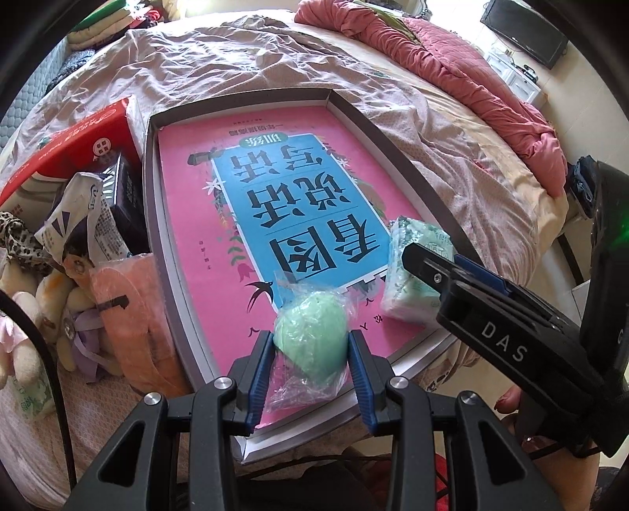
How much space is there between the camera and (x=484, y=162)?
1.001ft

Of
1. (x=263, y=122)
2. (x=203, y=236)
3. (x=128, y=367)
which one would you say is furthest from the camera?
(x=263, y=122)

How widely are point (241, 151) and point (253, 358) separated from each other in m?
0.194

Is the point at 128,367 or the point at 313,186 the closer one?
the point at 128,367

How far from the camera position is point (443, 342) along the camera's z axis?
14.5cm

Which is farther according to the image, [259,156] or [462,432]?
[259,156]

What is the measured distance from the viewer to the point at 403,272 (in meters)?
0.155

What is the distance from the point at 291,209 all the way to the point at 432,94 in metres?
0.573

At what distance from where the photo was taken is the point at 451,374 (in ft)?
0.658

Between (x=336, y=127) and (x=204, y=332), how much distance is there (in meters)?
0.255

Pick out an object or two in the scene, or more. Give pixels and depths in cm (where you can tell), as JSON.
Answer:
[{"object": "clear plastic bag", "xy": [311, 334]}, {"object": "grey tray", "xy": [385, 146], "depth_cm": 21.9}, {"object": "snack bag", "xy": [79, 220]}, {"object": "red box", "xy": [75, 146]}, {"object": "dark box", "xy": [126, 197], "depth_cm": 11.6}]

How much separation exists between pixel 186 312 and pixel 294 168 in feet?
0.498

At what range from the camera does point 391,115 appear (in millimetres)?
262

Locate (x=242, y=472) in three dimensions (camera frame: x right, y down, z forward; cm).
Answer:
(-4.7, 13.3, 11.7)

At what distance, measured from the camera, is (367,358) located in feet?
0.289

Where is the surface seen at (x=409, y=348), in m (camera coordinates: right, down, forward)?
(0.071, 0.054, 0.161)

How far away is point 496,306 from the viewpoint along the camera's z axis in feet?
0.234

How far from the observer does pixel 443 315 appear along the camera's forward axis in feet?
0.288
